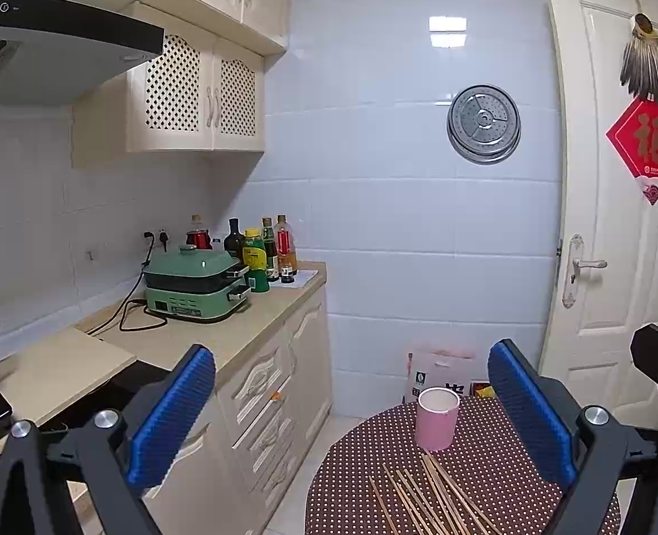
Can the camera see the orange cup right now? no
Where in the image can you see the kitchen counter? (192, 334)
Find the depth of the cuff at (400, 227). not in the image
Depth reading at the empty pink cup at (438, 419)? around 55.5 centimetres
